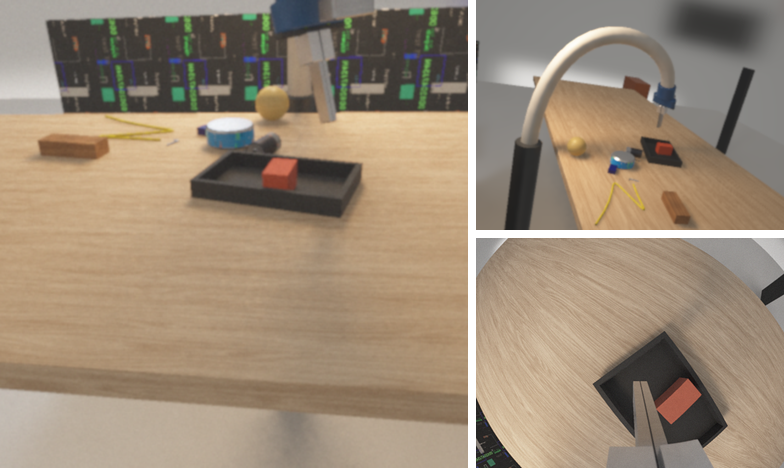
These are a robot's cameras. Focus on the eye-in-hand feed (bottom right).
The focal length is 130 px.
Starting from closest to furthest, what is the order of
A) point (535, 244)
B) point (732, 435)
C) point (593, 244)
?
point (732, 435) → point (593, 244) → point (535, 244)

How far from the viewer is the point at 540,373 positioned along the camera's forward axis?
0.22 metres

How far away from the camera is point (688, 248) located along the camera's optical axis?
0.25 metres

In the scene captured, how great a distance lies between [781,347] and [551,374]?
57.4 centimetres

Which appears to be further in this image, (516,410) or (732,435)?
(516,410)

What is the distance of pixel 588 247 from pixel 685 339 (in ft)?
1.07

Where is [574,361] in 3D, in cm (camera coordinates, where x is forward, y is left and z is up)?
(22.0, 9.6, -1.5)

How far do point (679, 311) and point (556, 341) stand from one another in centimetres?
23.3

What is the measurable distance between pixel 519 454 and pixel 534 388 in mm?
228

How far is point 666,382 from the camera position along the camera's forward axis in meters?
0.21

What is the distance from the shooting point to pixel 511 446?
198mm

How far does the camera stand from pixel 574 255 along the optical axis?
25.8 centimetres

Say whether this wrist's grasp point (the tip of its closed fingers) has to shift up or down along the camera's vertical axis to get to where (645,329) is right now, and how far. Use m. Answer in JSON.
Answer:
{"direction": "up", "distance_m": 0.075}

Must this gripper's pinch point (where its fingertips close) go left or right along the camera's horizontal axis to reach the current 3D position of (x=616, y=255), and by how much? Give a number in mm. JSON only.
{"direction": "left", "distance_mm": 40}

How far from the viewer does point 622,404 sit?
204 millimetres

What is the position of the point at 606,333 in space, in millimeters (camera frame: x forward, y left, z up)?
(224, 40, 32)

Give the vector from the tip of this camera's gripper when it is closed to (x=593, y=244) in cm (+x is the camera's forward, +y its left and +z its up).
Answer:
(14.2, 10.5, 31.9)

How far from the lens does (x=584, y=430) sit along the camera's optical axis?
20.3 cm

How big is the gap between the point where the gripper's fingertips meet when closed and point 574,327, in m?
0.18

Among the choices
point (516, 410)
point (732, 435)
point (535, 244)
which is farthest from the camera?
point (535, 244)

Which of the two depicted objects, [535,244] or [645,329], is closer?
[645,329]

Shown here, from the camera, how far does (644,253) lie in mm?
247

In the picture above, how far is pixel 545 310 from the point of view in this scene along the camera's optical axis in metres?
0.24

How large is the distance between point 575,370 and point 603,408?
0.266ft

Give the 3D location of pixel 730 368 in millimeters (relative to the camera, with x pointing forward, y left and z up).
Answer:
(206, -191, -31)

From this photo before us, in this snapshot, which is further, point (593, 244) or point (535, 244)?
point (535, 244)

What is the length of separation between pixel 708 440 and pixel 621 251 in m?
0.43
